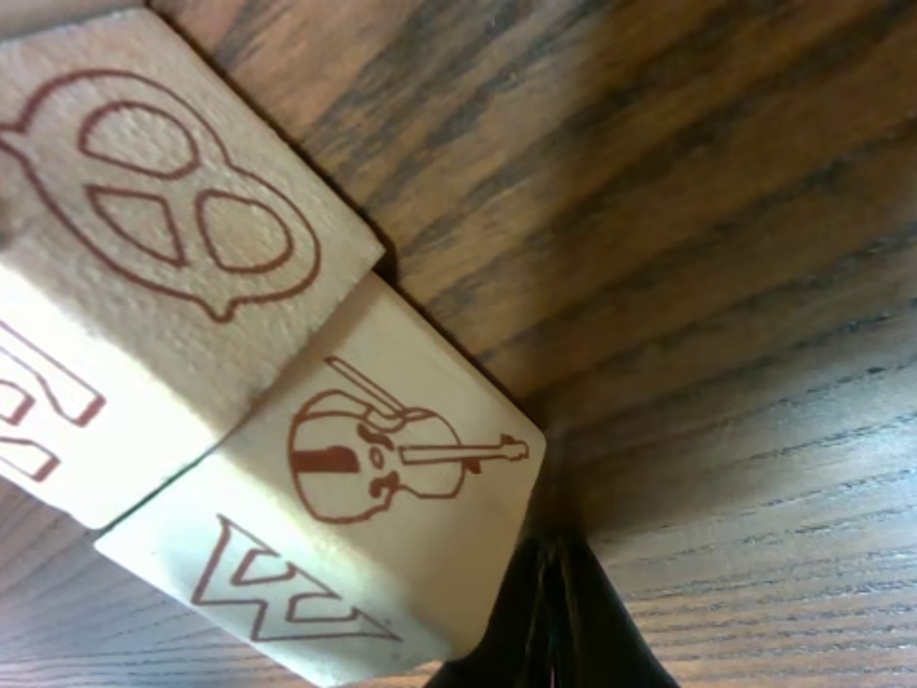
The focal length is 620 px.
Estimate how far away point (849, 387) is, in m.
0.07
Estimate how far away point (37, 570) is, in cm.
15.1
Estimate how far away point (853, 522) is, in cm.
8.1
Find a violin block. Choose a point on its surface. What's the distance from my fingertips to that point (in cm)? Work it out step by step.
Where the fingertips would meet: pixel (549, 569), depth: about 9.5 cm
Violin block: pixel (329, 537), depth: about 5.4 cm
Ahead = object depth - fingertip depth = 5.4 - 9.5 = -4.1 cm
Right of the fingertips: about -1.9 cm
Down from the fingertips: about -1.8 cm
Straight-line distance = sqrt(ahead^2 + right^2 + down^2) = sqrt((-4.1)^2 + (-1.9)^2 + (-1.8)^2) = 4.9 cm
